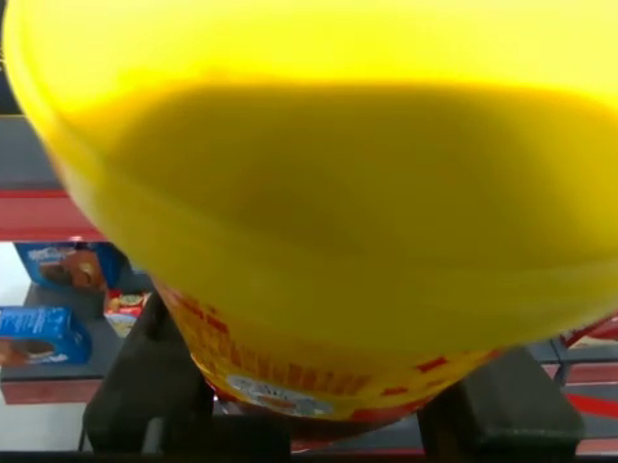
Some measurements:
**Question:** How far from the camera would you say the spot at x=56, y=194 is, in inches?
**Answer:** 10.8 inches

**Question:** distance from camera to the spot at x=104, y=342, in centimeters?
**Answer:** 62.0 centimeters

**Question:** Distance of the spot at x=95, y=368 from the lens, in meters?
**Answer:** 0.599 meters

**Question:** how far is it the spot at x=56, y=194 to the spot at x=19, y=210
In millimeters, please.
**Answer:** 30 millimeters

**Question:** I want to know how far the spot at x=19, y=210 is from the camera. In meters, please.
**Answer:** 0.276 meters

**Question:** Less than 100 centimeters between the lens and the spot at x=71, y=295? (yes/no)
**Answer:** yes

